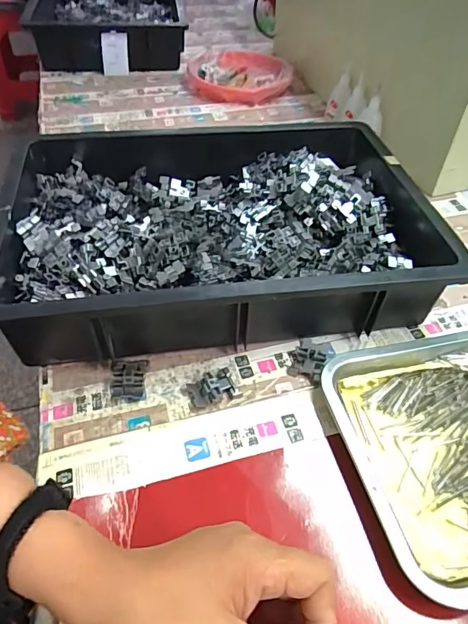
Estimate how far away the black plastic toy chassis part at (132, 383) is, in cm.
42.1
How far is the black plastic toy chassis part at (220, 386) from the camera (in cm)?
41.9
